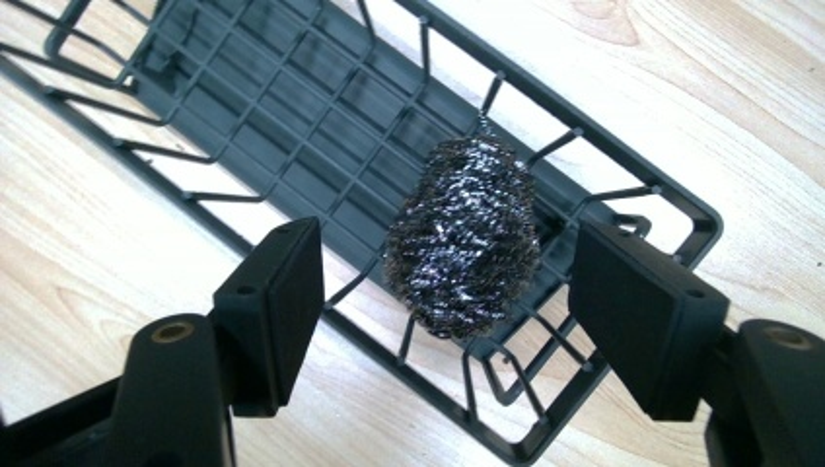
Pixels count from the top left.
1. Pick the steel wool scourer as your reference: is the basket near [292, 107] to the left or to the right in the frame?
left
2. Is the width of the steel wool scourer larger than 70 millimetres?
no
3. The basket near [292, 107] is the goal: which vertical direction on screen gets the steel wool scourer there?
up
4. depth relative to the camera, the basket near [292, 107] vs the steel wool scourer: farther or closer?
farther
